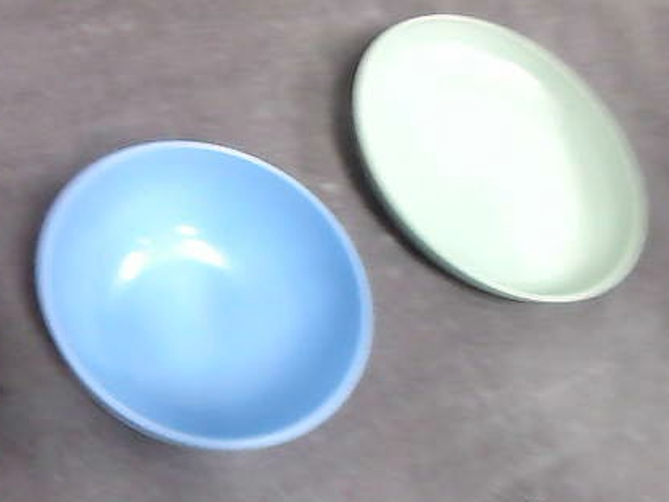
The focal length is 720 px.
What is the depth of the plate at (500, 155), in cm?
42.9
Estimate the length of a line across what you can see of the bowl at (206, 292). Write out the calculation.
Physical size: about 13.9 cm
Opposite edges: (37, 294), (370, 294)
Size in pixels = 370 - 37 = 333 px
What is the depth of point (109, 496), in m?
0.303
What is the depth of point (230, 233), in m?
0.343
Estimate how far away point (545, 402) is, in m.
0.411
